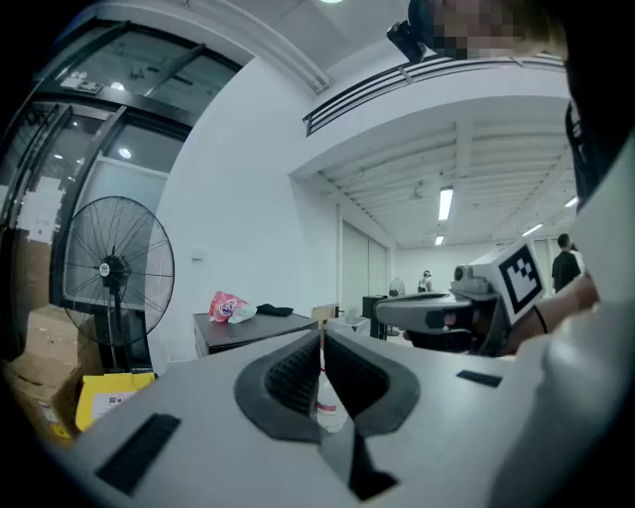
What's the camera depth reading for pixel (296, 136)? (in meters)
1.98 m.
Camera-to-washing machine near (249, 333) range? (in meters)
0.57 m.
So how far is pixel (382, 254) from the washing machine near (249, 333)? (in meters)
5.18 m.
Tell me: pixel (430, 218) or pixel (361, 120), which is nearer the camera?
Pixel (361, 120).
Range to pixel (382, 254)? (in meters)
5.07 m.
